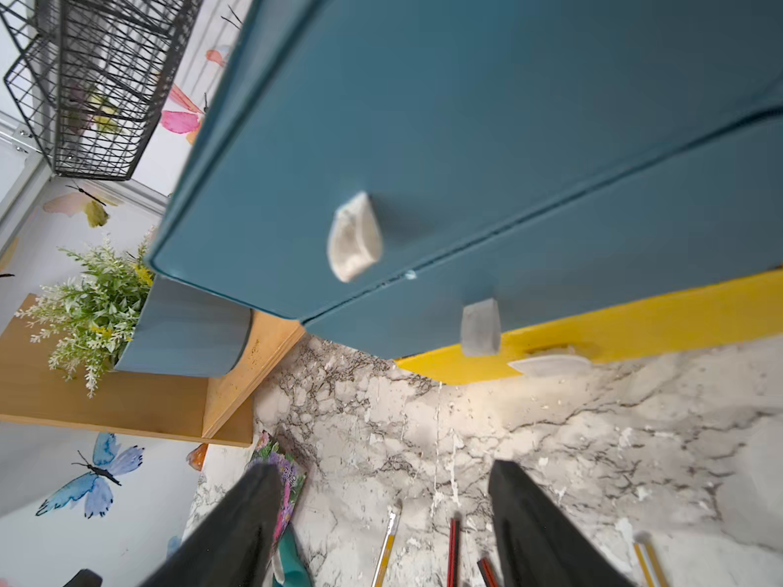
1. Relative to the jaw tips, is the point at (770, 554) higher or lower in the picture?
lower
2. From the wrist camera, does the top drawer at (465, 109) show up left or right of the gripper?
right
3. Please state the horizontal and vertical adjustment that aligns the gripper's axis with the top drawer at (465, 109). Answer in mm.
right 18 millimetres, up 89 millimetres
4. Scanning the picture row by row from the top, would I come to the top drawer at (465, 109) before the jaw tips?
yes
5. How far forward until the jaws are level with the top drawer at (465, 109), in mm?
16 millimetres
